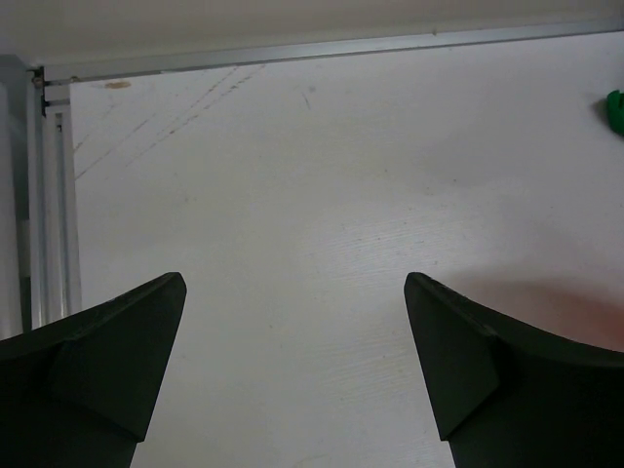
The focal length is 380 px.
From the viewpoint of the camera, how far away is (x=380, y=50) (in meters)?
0.52

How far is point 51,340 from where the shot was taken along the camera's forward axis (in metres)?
0.08

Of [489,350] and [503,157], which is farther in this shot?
[503,157]

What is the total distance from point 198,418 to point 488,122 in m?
0.52

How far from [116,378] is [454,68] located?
1.887 ft

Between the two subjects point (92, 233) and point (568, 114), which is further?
point (568, 114)

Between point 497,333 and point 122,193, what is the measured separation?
44.3 centimetres

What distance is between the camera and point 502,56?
0.55m

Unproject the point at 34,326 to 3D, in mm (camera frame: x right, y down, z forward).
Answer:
(-297, 95, 414)

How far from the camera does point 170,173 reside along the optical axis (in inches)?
17.72

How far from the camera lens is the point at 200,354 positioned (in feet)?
1.35

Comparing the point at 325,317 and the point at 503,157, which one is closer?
the point at 325,317

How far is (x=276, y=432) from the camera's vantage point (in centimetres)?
40.2

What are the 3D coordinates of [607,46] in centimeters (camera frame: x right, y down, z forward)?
(45.9, -29.3, 57.2)

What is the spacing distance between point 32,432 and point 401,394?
16.21 inches

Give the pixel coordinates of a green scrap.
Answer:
(616, 110)

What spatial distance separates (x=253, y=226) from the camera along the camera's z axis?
447mm

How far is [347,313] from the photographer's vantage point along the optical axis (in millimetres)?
437
